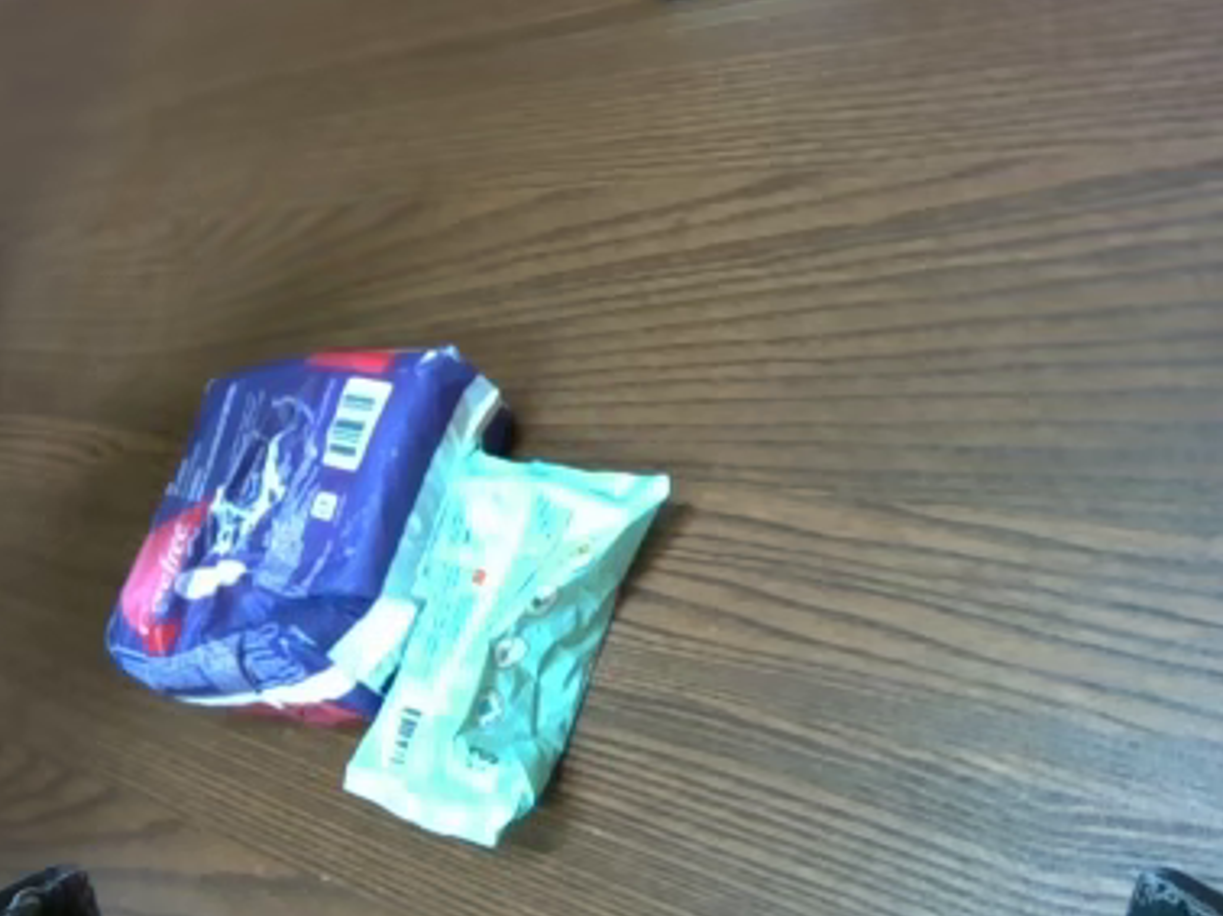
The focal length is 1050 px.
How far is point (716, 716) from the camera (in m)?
0.318
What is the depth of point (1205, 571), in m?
0.266
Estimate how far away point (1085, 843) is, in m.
0.259
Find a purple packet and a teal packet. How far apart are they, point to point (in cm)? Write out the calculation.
Purple packet: at (266, 610), depth ≈ 34.5 cm
Teal packet: at (538, 532), depth ≈ 33.4 cm
Offset in the image plane ≈ 9.4 cm
Depth offset = 34.5 − 33.4 = 1.1 cm
Straight-line distance = √(offset in the image plane² + depth offset²) = √(9.4² + 1.1²) = 9.5 cm
